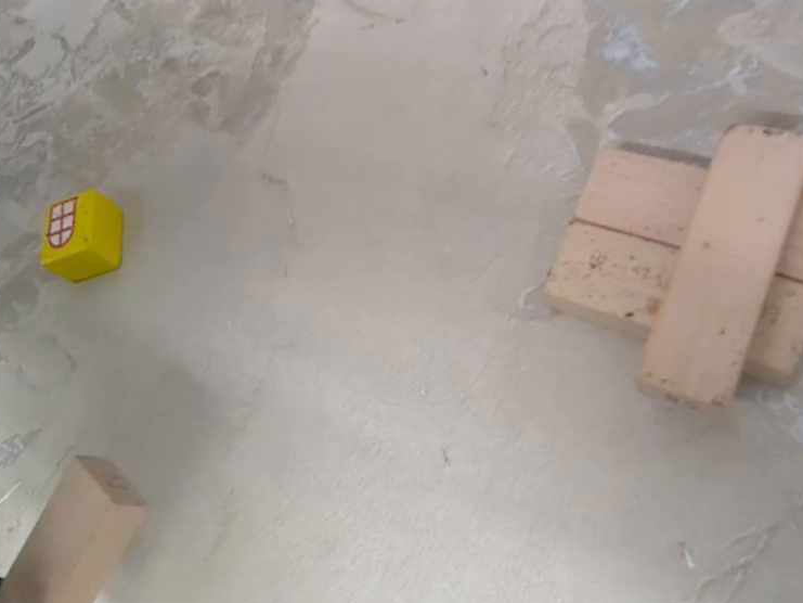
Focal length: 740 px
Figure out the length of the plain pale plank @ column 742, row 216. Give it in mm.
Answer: Around 75 mm long.
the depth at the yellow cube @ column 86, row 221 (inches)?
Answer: Close to 13 in.
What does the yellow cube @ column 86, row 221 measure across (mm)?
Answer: The yellow cube @ column 86, row 221: about 34 mm.
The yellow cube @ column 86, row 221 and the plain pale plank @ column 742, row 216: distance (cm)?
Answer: That's roughly 26 cm.
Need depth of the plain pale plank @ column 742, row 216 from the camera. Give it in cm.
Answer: Its depth is about 20 cm.
